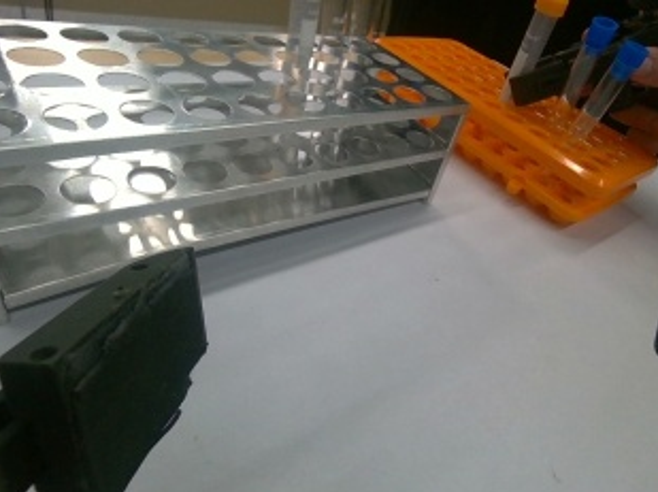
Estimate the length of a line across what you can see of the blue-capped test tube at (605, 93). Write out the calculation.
Actual size ≈ 7.7 cm
Endpoints: (577, 136), (638, 44)
Size in the image = √((638 - 577)² + (136 - 44)²) = 110 px
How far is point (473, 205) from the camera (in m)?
0.336
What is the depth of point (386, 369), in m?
0.205
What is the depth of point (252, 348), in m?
0.194
